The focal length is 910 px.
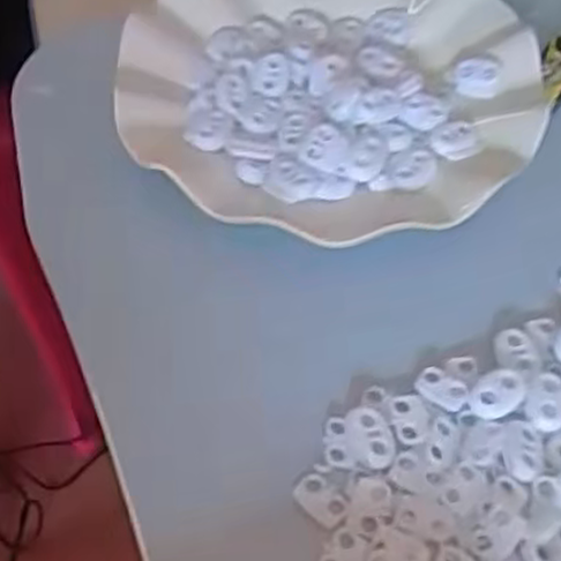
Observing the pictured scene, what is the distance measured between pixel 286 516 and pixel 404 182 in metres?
0.143

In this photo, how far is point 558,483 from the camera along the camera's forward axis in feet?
0.987

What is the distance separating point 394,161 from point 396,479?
0.133m

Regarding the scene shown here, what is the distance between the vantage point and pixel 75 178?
44.6 cm

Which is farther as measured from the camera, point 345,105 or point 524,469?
point 345,105

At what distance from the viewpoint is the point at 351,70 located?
0.392 meters

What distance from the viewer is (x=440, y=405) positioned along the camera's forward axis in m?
0.321

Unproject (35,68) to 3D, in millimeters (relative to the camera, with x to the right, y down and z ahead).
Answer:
(-118, -102, 431)

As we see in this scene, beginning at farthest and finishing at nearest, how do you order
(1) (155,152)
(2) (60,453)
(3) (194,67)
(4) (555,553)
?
(2) (60,453) > (3) (194,67) > (1) (155,152) > (4) (555,553)

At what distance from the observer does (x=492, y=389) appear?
0.320m

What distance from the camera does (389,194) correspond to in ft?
1.197

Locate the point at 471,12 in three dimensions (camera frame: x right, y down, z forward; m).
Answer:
(0.090, -0.126, 0.424)

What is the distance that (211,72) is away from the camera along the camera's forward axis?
401mm

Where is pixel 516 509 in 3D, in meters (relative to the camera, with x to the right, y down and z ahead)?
(0.077, 0.074, 0.299)

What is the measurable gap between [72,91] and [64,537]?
80.6 centimetres

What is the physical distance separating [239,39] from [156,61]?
0.040 metres

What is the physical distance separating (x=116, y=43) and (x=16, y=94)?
5.8cm

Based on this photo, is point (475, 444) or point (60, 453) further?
point (60, 453)

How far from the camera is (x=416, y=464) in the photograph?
1.013ft

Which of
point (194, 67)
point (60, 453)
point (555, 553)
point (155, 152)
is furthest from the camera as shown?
point (60, 453)

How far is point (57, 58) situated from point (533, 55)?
219mm

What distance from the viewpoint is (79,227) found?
1.532ft

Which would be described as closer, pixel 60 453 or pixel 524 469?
pixel 524 469
